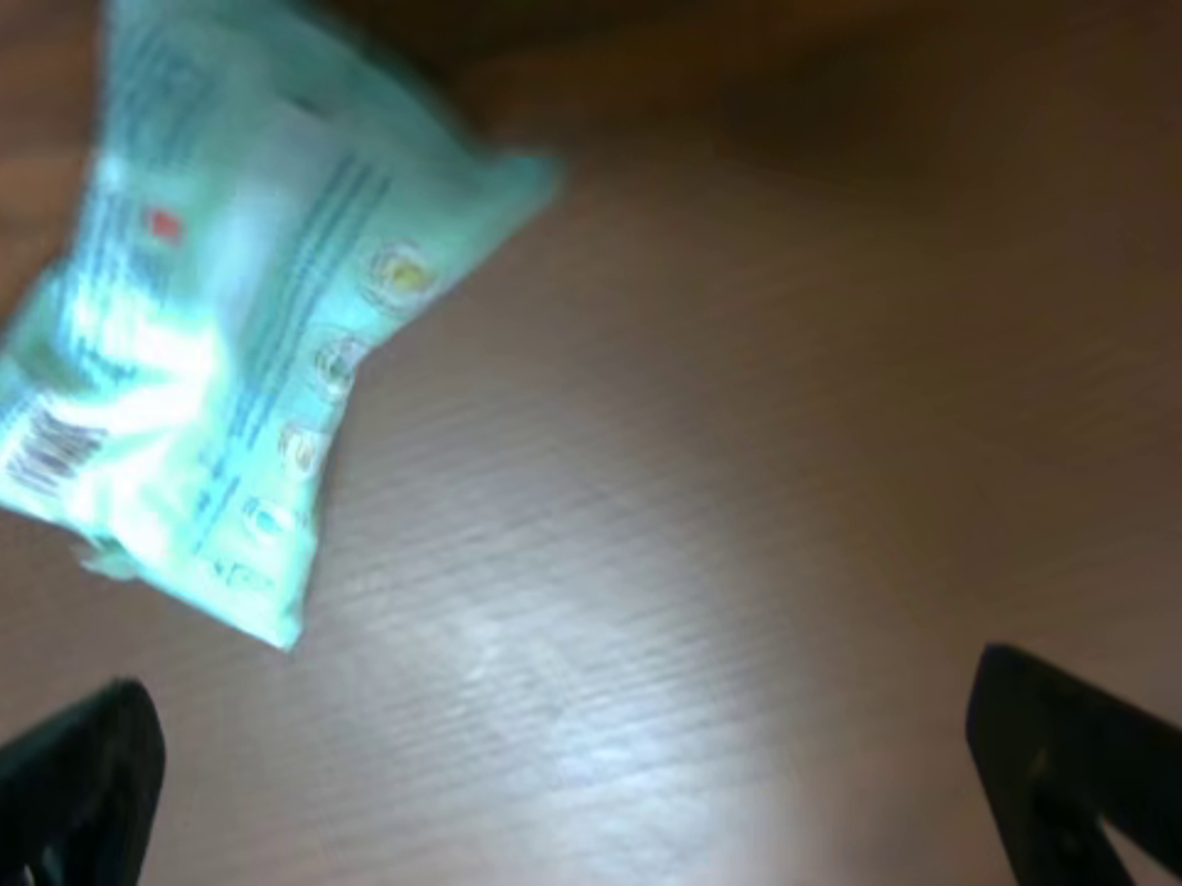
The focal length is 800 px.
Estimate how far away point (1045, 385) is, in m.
0.195
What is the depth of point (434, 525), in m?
0.193
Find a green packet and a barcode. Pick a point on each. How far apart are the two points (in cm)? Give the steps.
Green packet: at (296, 205), depth ≈ 13.3 cm
Barcode: at (62, 444), depth ≈ 15.9 cm
Offset in the image plane ≈ 6.8 cm
Depth offset = 15.9 − 13.3 = 2.6 cm
Straight-line distance = √(offset in the image plane² + depth offset²) = √(6.8² + 2.6²) = 7.3 cm
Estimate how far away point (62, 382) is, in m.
0.153
